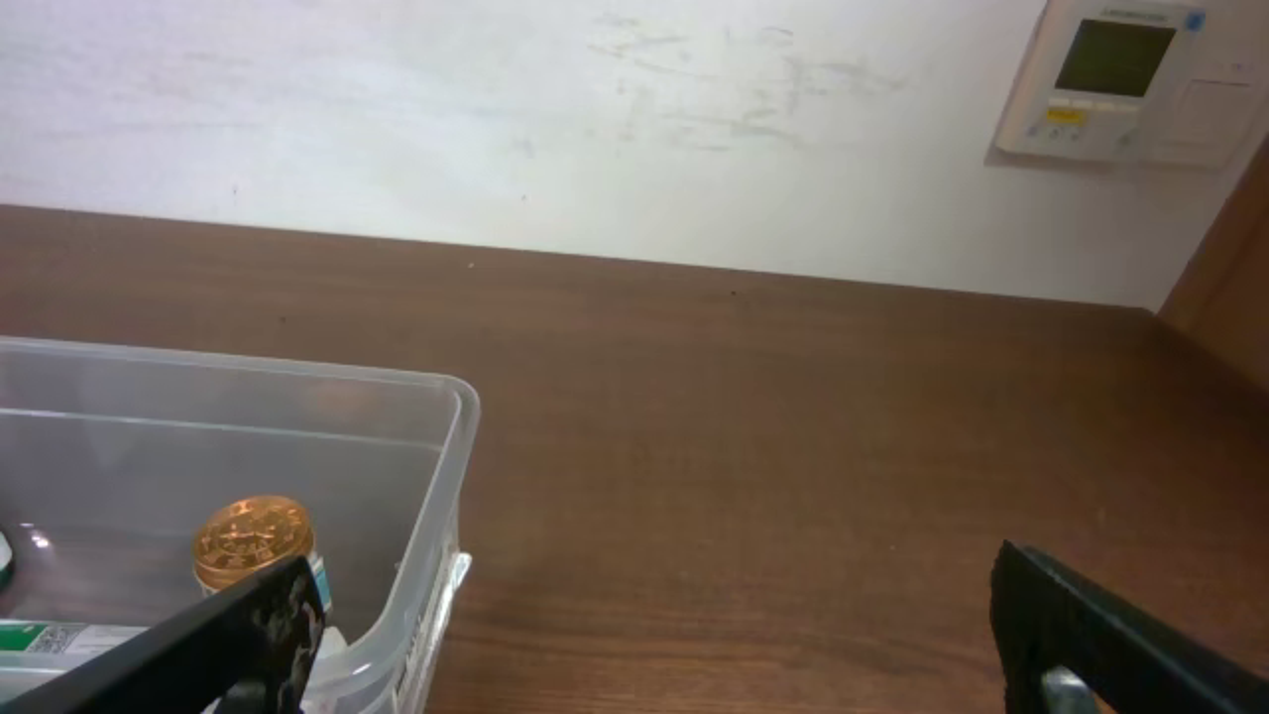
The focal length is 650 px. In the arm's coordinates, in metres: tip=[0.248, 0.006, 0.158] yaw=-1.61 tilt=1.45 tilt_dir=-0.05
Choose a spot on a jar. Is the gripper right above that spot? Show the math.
Jar: pixel (258, 532)
Where the gripper would land: below the picture
Offset right in the picture ≈ -0.127 m
Offset up in the picture ≈ 0.104 m
Picture right, in the arm's axes = (cos(yaw), sin(yaw)) = (cos(-1.61), sin(-1.61)) = (-0.039, -0.999)
Picture up, in the arm's axes = (-sin(yaw), cos(yaw)) = (0.999, -0.039)
Move = offset right · picture right + offset up · picture up = -0.127 · (-0.039, -0.999) + 0.104 · (0.999, -0.039) = (0.109, 0.123) m
New position = tip + move = (0.248, 0.006) + (0.109, 0.123) = (0.357, 0.129) m
Distance to move = √(0.109² + 0.123²) = 0.164 m
Lined up (within 0.02 m)? 0.164 ≥ 0.02, so no
